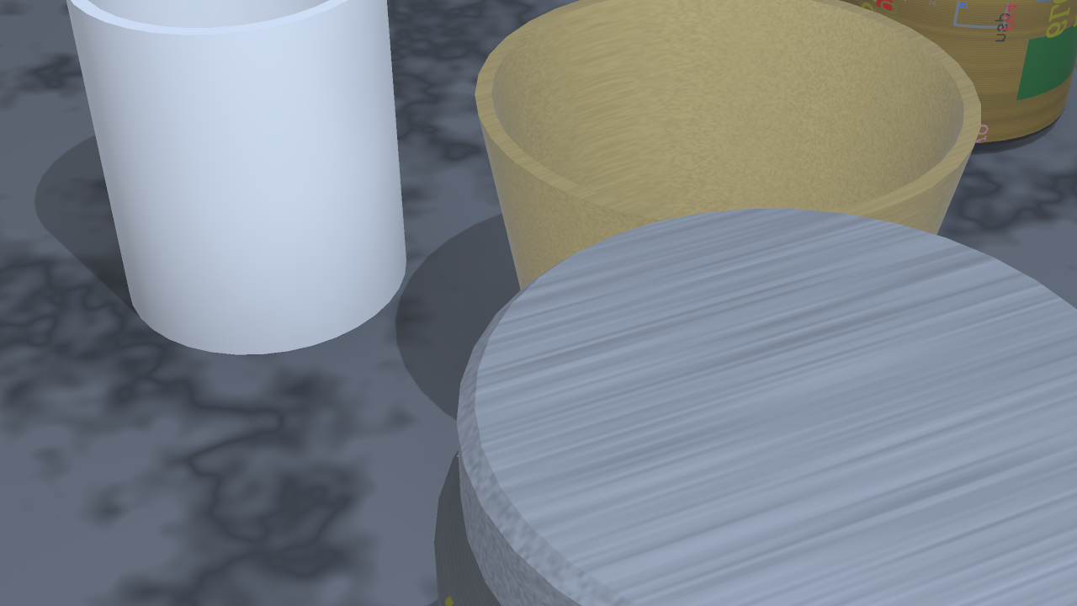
Operator: Work out how far the spot at pixel (783, 203) is from the spot at pixel (545, 2). (in mm) Leave out the unit.
Robot: 180
Operator: How far is it from the spot at pixel (765, 149) over to the spot at pixel (214, 512)? (in mm) Leave out the unit.
Robot: 136
Operator: Checking: how far is the spot at pixel (978, 361) from the spot at pixel (578, 453)? (in mm) Leave out the unit.
Robot: 47
Operator: What's the depth of the spot at pixel (214, 512) in this frame? (in mm) Leave out the unit.
Robot: 289
Operator: how far past the spot at pixel (740, 507) is the spot at pixel (765, 149), depth-wise
(in mm) Leave out the unit.
Robot: 168
Operator: Is it the case that the spot at pixel (783, 203) is closer to the camera than the spot at pixel (545, 2)? Write 1 for yes and 0 for no.
Robot: 1
